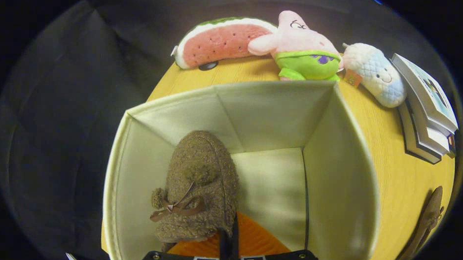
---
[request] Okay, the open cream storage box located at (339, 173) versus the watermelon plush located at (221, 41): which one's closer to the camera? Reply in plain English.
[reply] The open cream storage box, by the look of it.
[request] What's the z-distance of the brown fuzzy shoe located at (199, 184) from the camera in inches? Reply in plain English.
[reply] About 4.6 in from the camera.
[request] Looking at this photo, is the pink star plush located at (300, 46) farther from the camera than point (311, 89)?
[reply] Yes.
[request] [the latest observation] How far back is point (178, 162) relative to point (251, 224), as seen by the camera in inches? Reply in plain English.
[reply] About 1.5 in.
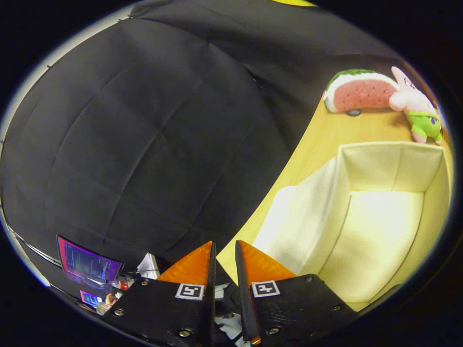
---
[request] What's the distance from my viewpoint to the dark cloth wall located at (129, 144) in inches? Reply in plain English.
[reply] I'd say 20.2 in.
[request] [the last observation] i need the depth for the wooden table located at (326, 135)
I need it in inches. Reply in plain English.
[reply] Somewhere near 15.4 in.
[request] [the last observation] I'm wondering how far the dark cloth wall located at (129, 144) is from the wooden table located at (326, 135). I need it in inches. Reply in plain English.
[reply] Just about 26.9 in.
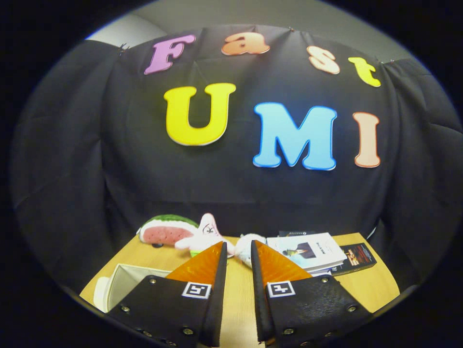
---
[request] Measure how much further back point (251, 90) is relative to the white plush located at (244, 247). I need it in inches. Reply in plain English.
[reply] Point (251, 90) sits 3.6 in further back.
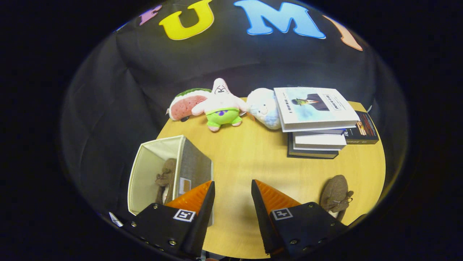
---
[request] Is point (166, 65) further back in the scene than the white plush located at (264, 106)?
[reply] Yes.
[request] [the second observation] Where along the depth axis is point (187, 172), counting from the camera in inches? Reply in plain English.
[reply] About 25.9 in from the camera.
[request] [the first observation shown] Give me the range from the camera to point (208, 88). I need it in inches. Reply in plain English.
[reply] I'd say 4.7 in.
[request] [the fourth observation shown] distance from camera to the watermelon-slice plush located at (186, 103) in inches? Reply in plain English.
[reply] Roughly 19.5 in from the viewpoint.
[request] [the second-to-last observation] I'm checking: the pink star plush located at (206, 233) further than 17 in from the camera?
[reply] Yes.
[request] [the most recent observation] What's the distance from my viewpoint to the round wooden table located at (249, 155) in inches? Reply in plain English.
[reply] 14.7 in, roughly.
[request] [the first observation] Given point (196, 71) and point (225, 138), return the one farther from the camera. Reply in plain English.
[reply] Point (196, 71), it's more distant.
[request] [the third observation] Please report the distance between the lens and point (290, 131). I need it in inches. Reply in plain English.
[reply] It's 23.5 in away.
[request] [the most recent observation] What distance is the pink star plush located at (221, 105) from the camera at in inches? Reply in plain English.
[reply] Around 15.9 in.
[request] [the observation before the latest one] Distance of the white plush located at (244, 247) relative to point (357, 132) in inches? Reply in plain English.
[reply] Looks like 29.9 in.
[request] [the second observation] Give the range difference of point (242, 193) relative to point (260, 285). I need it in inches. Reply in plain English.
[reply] About 29.9 in further away.
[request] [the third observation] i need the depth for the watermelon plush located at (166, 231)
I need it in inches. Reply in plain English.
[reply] About 21.4 in.
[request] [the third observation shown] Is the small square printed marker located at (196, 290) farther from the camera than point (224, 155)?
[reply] No.
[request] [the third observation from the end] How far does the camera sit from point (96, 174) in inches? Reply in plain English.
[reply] The depth is 18.2 in.
